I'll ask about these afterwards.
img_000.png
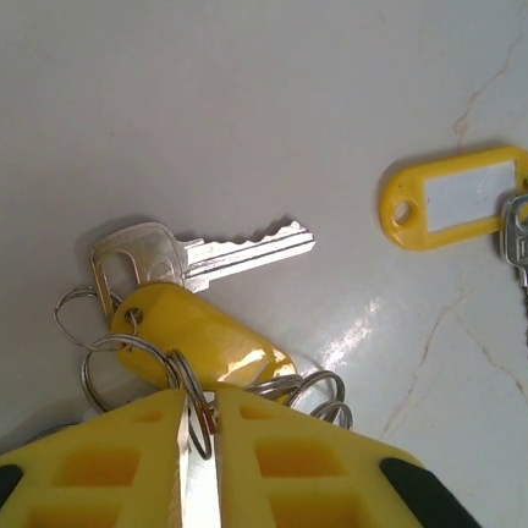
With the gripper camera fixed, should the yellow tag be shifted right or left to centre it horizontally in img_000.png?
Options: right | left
left
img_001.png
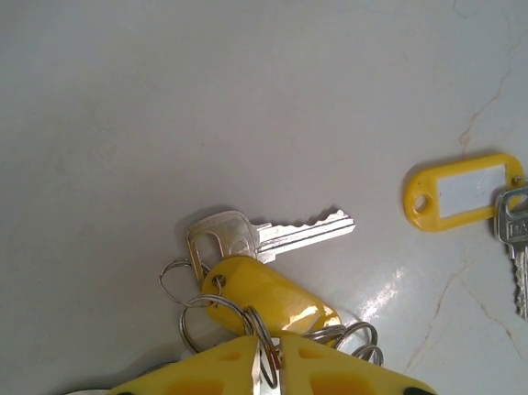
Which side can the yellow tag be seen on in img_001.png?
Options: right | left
right
